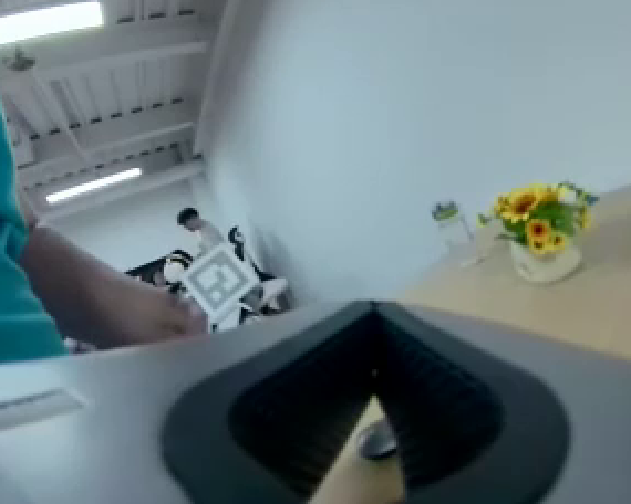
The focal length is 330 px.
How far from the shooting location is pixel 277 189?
2.559 meters

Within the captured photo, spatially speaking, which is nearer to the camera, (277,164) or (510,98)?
(510,98)

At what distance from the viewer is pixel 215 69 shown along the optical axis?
2.648 metres

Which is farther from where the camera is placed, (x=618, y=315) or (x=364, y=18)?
(x=364, y=18)

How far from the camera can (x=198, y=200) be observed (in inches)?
197.30

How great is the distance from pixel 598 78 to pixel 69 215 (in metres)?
5.709

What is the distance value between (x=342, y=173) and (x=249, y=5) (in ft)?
4.190

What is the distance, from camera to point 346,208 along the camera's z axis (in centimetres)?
184.1

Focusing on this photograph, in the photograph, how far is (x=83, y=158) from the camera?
3.707 meters

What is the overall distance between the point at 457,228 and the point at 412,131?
55.3 cm

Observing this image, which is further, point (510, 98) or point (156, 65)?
point (156, 65)

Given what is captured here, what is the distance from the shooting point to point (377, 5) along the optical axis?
0.984 meters

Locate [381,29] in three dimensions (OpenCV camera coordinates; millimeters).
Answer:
(231, -814, 1030)

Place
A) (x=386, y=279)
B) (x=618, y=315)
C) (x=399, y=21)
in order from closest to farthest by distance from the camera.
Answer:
1. (x=618, y=315)
2. (x=399, y=21)
3. (x=386, y=279)

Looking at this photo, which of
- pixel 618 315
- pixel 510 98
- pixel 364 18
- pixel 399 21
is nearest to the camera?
pixel 618 315

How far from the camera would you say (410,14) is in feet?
2.917

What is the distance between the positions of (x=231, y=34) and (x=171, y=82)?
1.555 m

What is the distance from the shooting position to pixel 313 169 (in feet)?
6.417

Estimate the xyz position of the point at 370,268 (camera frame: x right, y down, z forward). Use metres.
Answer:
(0.312, 0.100, 1.935)

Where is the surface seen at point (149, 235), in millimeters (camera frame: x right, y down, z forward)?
(-2430, -152, 4851)

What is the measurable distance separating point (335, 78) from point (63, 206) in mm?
4563

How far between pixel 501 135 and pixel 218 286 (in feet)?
2.918

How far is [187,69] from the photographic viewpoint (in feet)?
10.511
